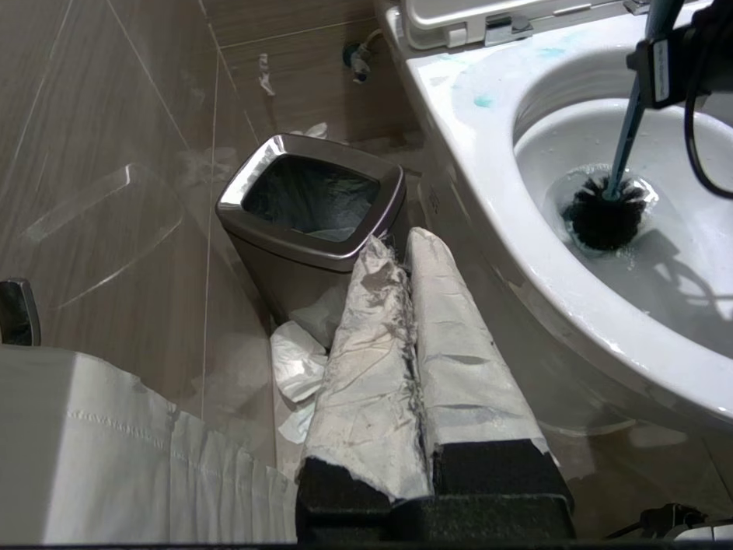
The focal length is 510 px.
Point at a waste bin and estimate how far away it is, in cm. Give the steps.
Position in the image: (312, 197)
Edge pixels: (261, 295), (344, 145)
Size in the image = √((344 − 261)² + (295 − 145)²) = 171 px
True size ≈ 24.0 cm
Depth = focal length × true size / size in the image = 510 × 24.0 / 171 = 71.6 cm
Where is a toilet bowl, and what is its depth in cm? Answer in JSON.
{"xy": [689, 354], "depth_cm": 35.5}
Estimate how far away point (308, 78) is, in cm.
100.3
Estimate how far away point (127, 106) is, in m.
0.48
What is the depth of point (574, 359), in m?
0.41
